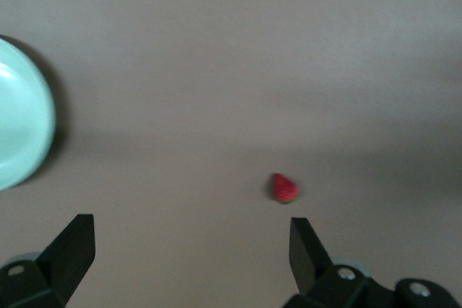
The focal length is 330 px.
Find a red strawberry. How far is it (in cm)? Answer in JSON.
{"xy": [285, 190], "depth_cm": 42.7}
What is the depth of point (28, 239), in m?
0.45
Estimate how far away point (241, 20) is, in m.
0.41
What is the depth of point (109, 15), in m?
0.41
